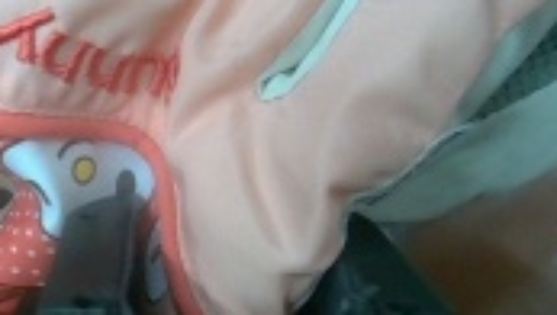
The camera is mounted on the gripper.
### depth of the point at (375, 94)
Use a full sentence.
The range from the camera to the point at (375, 94) is 3.1 inches.

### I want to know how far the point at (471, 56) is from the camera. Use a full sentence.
The photo places the point at (471, 56) at a depth of 3.2 inches.

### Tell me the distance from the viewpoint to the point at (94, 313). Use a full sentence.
The distance between the lens and the point at (94, 313) is 2.6 inches.

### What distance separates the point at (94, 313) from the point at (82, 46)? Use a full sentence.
The real-world distance between the point at (94, 313) and the point at (82, 46) is approximately 1.5 inches.

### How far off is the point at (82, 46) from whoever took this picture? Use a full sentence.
The distance from the camera to the point at (82, 46) is 3.4 inches.

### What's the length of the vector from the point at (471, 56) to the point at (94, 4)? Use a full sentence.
The direct distance between the point at (471, 56) and the point at (94, 4) works out to 1.7 inches.

